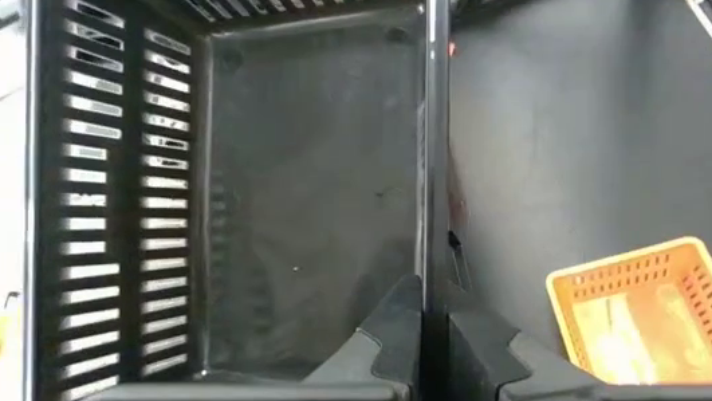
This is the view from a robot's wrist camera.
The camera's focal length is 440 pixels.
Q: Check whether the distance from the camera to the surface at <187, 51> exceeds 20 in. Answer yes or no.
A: No
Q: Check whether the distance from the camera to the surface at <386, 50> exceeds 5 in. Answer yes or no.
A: Yes
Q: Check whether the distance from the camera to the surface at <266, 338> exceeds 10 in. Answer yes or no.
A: No
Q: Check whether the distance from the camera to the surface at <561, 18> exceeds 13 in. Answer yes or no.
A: Yes
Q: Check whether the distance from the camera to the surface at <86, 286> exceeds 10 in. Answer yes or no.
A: No
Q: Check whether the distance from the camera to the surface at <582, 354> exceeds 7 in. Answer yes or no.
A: Yes
